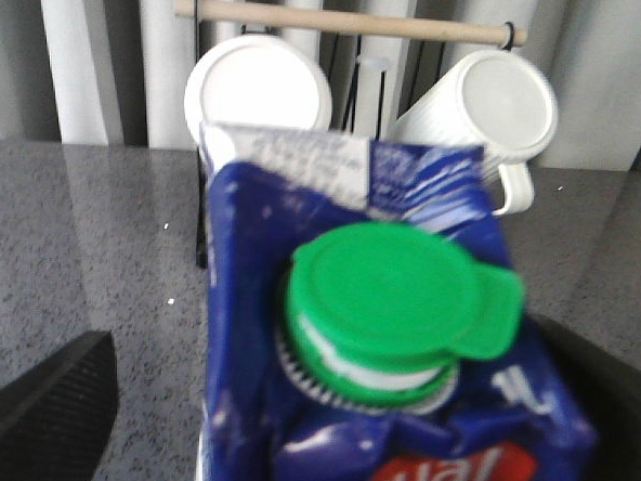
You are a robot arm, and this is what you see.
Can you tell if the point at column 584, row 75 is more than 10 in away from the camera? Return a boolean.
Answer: true
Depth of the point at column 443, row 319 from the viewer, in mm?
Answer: From where the picture was taken, the point at column 443, row 319 is about 78 mm away.
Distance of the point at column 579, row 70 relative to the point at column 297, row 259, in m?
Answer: The point at column 297, row 259 and the point at column 579, row 70 sit about 0.584 m from each other.
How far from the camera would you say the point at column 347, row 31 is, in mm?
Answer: The point at column 347, row 31 sits 366 mm from the camera.
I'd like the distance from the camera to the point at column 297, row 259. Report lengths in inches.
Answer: From the viewpoint of this photo, the point at column 297, row 259 is 3.5 in away.
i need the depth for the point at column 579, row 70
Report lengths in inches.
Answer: Relative to the camera, the point at column 579, row 70 sits at a depth of 22.2 in.
